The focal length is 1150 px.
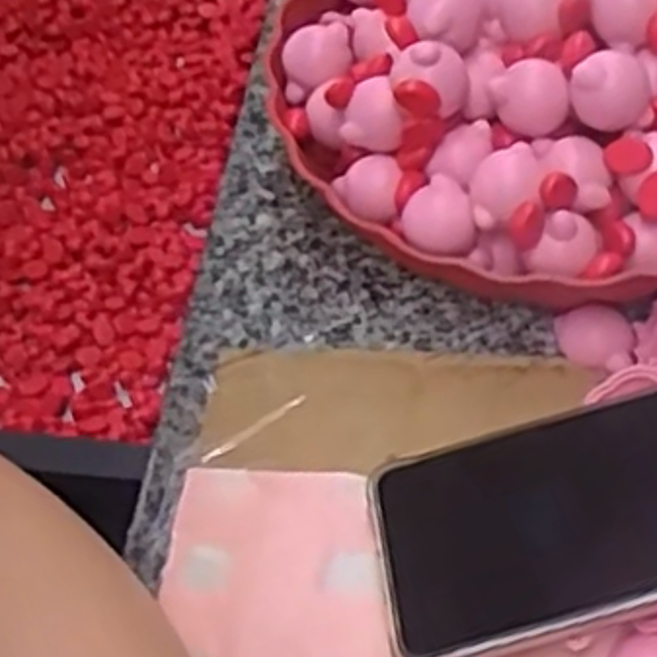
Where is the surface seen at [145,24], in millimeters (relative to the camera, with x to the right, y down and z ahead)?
(-143, -239, 913)

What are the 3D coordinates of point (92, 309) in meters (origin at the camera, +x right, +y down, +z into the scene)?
(-0.152, -0.013, 0.760)

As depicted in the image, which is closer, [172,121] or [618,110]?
[618,110]

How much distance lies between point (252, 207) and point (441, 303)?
0.10 meters

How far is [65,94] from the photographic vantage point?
2.875 feet

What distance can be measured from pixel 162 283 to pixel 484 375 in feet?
1.25

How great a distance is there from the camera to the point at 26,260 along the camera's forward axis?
78.0 centimetres

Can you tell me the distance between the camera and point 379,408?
42.2 centimetres

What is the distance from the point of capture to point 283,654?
373 mm

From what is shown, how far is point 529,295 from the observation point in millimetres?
413

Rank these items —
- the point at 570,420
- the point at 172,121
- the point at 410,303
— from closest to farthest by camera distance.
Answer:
the point at 570,420 < the point at 410,303 < the point at 172,121

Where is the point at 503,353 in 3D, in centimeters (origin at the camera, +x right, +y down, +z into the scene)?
(6.8, 1.0, 43.8)

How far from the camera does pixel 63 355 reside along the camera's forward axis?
747 millimetres

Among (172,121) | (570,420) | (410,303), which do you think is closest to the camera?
(570,420)

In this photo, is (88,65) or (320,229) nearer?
(320,229)

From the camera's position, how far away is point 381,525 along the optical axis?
0.39 m

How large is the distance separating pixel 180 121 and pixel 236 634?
542 mm

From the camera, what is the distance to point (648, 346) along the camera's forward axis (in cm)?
41.8

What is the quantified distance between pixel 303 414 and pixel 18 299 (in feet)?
1.30

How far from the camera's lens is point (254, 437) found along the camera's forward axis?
0.42 metres

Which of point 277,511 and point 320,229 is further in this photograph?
point 320,229

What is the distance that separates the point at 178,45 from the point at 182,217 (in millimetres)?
172
